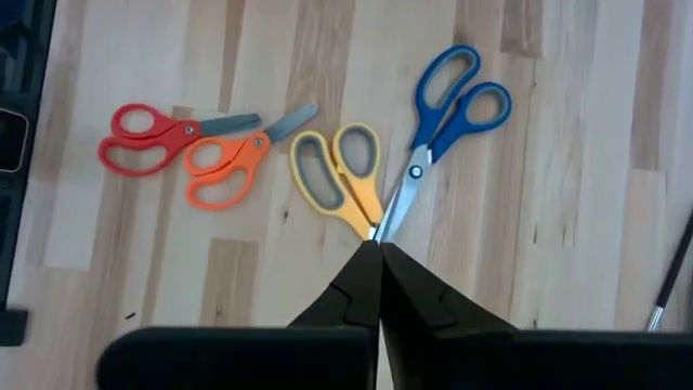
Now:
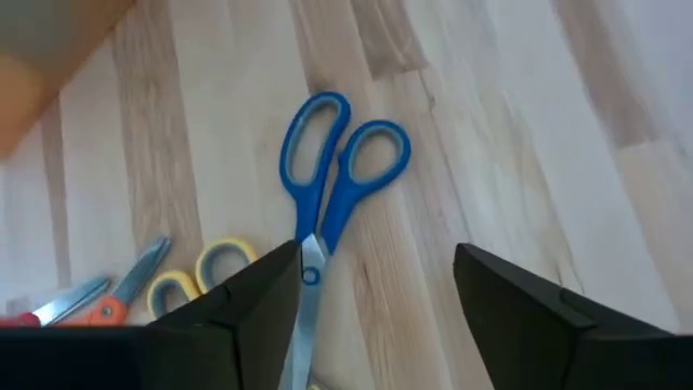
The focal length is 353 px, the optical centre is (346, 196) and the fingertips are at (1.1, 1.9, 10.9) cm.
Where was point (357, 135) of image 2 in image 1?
[479, 88]
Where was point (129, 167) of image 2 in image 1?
[297, 40]
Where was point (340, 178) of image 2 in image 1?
[457, 113]
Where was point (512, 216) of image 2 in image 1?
[553, 186]
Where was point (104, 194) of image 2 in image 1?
[271, 53]
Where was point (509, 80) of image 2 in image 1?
[589, 93]
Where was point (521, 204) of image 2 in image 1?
[561, 180]
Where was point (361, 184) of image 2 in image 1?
[469, 123]
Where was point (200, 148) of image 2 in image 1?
[358, 49]
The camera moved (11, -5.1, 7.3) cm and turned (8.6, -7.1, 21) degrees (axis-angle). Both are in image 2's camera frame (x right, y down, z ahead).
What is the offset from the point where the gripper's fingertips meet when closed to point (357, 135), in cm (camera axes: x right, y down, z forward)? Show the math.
Same point in image 1: (479, 88)
Lens distortion: small
Without the rotation = (479, 88) rotated by (-8.6, 7.1, -21) degrees = (484, 91)
Disparity in x = 484 - 357 = 127 px
Pixels from centre = 484 - 346 = 138 px
Depth = (focal length · move right - pixels from centre · move ahead) / disparity = (353 · 11 - 138 · 7.3) / 127 = (3883 - 1007.4) / 127 = 2875.6 / 127 = 22.6 cm
Right of the camera = (x - centre x) · depth / focal length = (357 - 346) · 22.6 / 353 = 0.7 cm
Down from the camera = (y - centre y) · depth / focal length = (135 - 196) · 22.6 / 353 = -3.9 cm
From the fingertips = (right, down, depth) - fingertips = (0.7, -3.9, 22.6) - (1.1, 1.9, 10.9) = (-0.4, -5.8, 11.7) cm
Would closing now pinch that exact spot? no
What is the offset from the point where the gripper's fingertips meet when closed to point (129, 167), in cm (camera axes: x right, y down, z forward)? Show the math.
Same point in image 1: (297, 40)
Lens distortion: small
Without the rotation = (297, 40) rotated by (-8.6, 7.1, -21) degrees = (302, 119)
Disparity in x = 302 - 129 = 173 px
Pixels from centre = 302 - 346 = -44 px
Depth = (focal length · move right - pixels from centre · move ahead) / disparity = (353 · 11 - (-44) · 7.3) / 173 = (3883 - (-321.2)) / 173 = 4204.2 / 173 = 24.3 cm
Right of the camera ≈ -15.1 cm
Down from the camera ≈ -2.0 cm
From the fingertips = (right, down, depth) - fingertips = (-15.1, -2.0, 24.3) - (1.1, 1.9, 10.9) = (-16.2, -3.9, 13.4) cm
Would closing now pinch that exact spot? no
